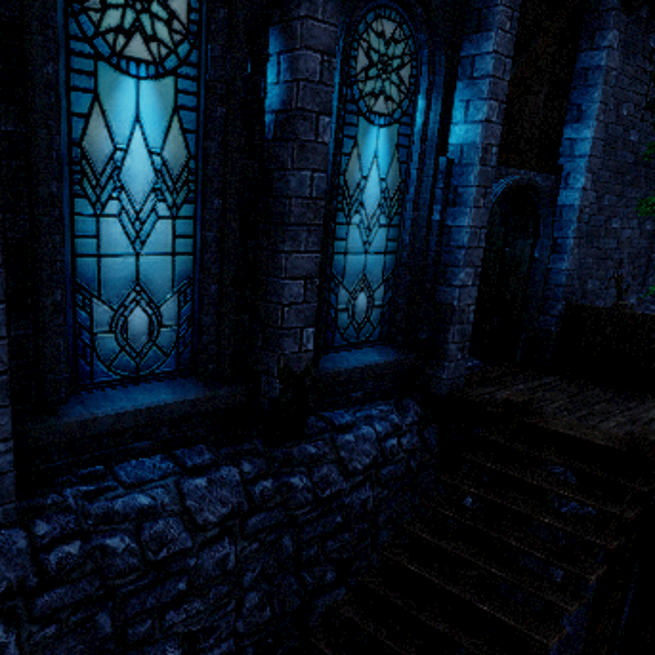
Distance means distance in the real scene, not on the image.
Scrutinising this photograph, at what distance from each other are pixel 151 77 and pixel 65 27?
74 cm

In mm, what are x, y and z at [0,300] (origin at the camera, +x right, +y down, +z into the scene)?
(-2171, -171, 3846)

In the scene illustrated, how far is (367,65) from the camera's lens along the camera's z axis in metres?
6.75

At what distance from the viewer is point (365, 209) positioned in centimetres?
715

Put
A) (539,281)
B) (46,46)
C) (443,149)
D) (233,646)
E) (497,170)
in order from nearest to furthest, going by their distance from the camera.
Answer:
(46,46), (233,646), (443,149), (497,170), (539,281)

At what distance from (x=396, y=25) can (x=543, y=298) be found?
521cm

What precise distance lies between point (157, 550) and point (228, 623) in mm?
1223

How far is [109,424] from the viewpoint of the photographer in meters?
4.89

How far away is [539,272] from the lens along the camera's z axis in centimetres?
1011

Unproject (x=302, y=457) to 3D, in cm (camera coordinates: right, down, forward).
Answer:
(-29, 139, 637)

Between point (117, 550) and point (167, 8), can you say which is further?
point (167, 8)

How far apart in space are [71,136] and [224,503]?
10.9 ft

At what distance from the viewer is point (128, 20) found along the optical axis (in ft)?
15.5

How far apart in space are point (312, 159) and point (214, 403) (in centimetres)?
242

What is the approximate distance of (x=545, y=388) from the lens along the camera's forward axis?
9249 millimetres

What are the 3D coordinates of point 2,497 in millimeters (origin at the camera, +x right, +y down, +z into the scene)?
(-2331, 1219, 4046)

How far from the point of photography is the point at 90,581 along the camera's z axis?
14.9 feet

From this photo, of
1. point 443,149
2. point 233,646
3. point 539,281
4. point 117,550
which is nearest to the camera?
point 117,550

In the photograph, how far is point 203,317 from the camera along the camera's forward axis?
223 inches

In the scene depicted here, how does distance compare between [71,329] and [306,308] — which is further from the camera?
[306,308]

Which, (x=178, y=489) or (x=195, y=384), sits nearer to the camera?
(x=178, y=489)

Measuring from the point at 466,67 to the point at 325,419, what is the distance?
4468 mm

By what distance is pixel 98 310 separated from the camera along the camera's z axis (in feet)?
16.1
